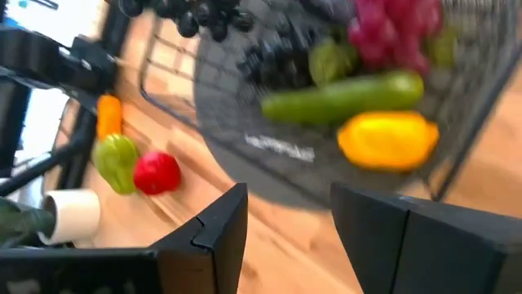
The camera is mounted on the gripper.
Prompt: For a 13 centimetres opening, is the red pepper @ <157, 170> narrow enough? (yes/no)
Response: Yes

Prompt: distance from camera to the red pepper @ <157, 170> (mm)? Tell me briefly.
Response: The range from the camera to the red pepper @ <157, 170> is 375 millimetres.

